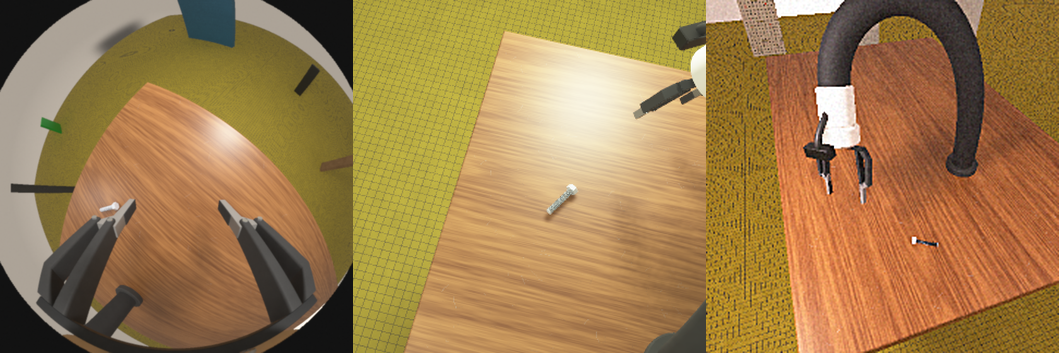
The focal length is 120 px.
**How far away does the spot at (69, 188) sit from the point where this was shot? [cm]**
Roughly 112.2 centimetres from the viewpoint.

**How far away does the bolt at pixel (114, 206) sit from the point where this was shot? [cm]**
Roughly 23.2 centimetres from the viewpoint.

**How far away does the spot at (172, 114) sit from the point where this was shot? [cm]**
Roughly 23.0 centimetres from the viewpoint.

